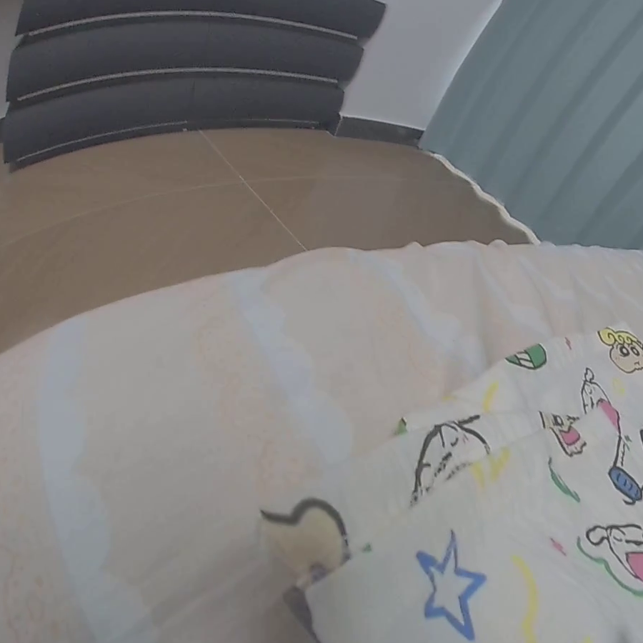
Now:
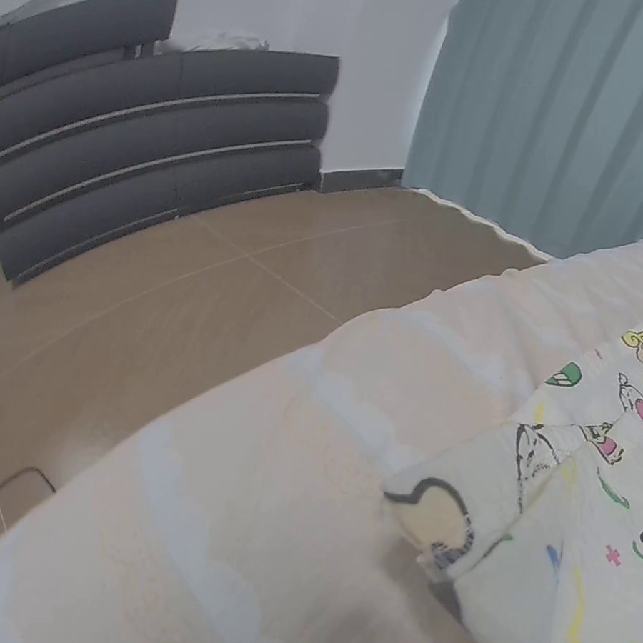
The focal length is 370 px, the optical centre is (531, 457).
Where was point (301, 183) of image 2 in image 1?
[318, 122]
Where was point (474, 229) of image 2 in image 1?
[479, 205]
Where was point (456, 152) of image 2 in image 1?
[481, 126]
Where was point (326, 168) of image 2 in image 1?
[346, 112]
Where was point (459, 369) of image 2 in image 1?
[408, 322]
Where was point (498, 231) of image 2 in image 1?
[503, 212]
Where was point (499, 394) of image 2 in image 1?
[445, 356]
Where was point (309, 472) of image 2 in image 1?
[205, 397]
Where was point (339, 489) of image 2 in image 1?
[231, 422]
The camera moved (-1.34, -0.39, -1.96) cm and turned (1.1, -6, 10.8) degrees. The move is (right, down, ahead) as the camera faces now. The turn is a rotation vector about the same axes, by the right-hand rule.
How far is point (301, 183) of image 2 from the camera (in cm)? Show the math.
In image 1: (318, 122)
Lens distortion: too large to triangulate
Depth ≈ 112.6 cm
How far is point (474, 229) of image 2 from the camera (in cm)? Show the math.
In image 1: (479, 205)
Lens distortion: too large to triangulate
Depth ≈ 149.5 cm
